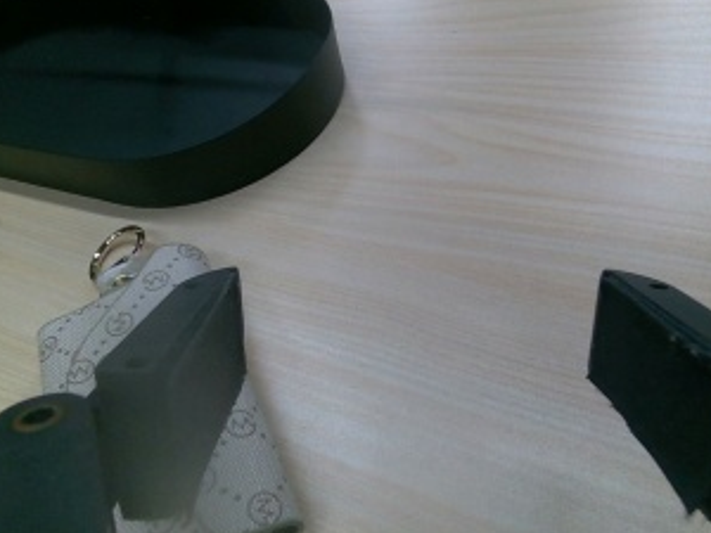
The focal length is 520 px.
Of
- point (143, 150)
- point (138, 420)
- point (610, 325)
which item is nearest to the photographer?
point (138, 420)

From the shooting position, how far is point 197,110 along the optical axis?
0.905 ft

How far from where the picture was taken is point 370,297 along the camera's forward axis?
187 millimetres

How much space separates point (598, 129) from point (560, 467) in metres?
0.14

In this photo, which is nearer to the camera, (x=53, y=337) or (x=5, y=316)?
(x=53, y=337)

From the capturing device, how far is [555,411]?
15.0 cm

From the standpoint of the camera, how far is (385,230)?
0.20 meters

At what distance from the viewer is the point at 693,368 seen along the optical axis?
69 mm

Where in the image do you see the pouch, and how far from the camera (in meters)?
(69,344), 0.172 meters

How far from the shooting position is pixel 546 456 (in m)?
0.14

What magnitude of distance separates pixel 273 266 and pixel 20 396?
0.10 metres

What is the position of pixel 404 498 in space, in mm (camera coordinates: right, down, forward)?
(14, 65, 144)

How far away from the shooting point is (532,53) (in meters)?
0.25

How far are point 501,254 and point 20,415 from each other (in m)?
0.16

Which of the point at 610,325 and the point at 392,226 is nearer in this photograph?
the point at 610,325

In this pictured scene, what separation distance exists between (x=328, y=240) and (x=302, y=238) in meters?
0.01

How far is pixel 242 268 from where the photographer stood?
207 millimetres

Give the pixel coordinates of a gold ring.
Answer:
(117, 252)

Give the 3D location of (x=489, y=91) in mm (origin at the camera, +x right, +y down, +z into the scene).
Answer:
(64, -83, 242)
